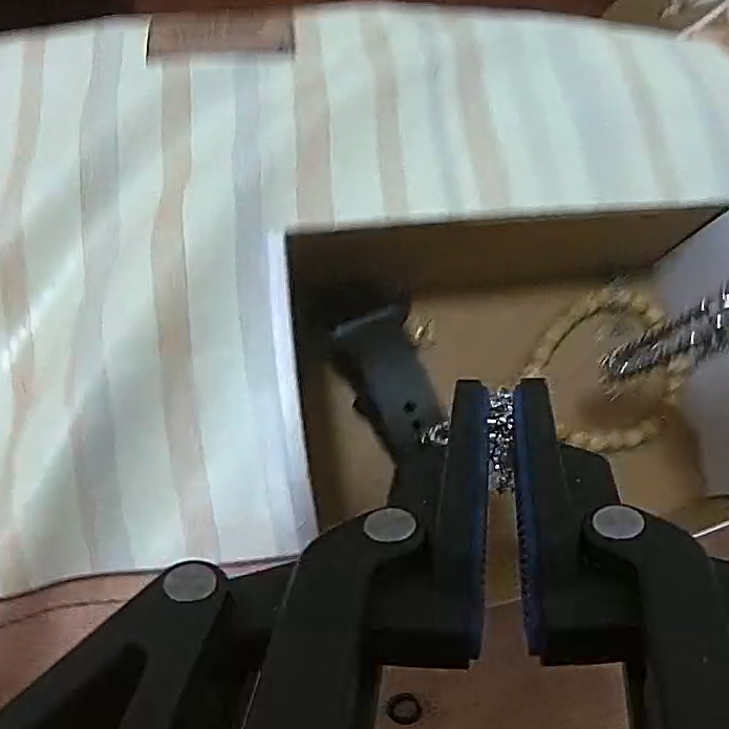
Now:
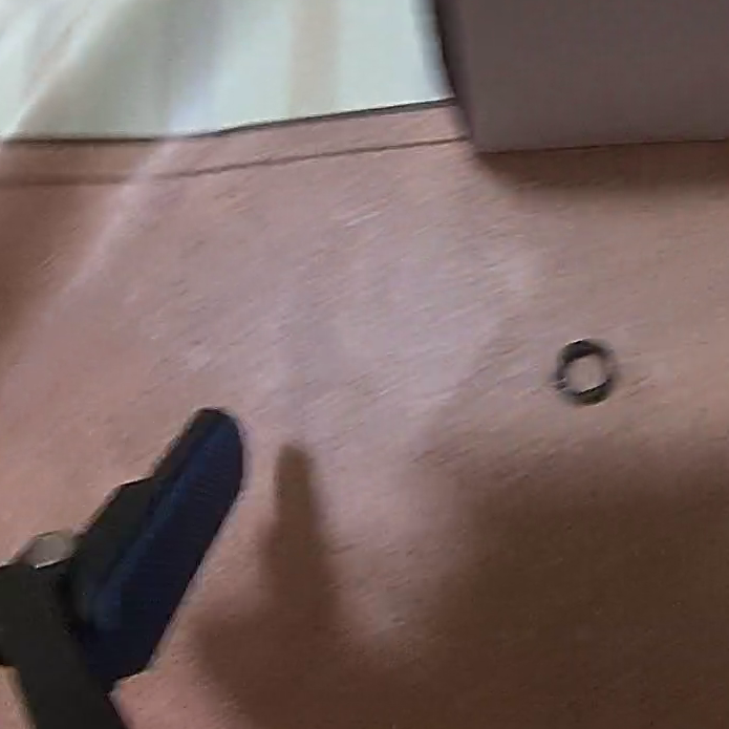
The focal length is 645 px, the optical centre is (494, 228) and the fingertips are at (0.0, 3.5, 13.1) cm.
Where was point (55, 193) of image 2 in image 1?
[35, 621]
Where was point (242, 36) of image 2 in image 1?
[141, 514]
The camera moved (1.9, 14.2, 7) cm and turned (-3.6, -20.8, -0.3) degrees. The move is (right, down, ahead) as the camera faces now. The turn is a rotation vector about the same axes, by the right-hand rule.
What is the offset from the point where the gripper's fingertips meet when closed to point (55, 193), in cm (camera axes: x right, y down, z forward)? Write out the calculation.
Match in image 1: (35, 621)
Lens distortion: too large to triangulate
Depth by eye ≈ 14.5 cm
Right of the camera ≈ -11.9 cm
Down from the camera ≈ -0.9 cm
From the fingertips = (right, down, depth) - fingertips = (-11.9, -0.9, 14.5) - (0.0, 3.5, 13.1) = (-11.9, -4.4, 1.4) cm
If I closed now, would that point be between the fingertips? no
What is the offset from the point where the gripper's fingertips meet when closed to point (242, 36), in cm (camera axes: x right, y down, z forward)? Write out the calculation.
Match in image 1: (141, 514)
Lens distortion: too large to triangulate
Depth by eye ≈ 16.7 cm
Right of the camera ≈ -7.1 cm
Down from the camera ≈ -5.4 cm
From the fingertips = (right, down, depth) - fingertips = (-7.1, -5.4, 16.7) - (0.0, 3.5, 13.1) = (-7.1, -8.9, 3.6) cm
If I closed now, would that point be between the fingertips? no
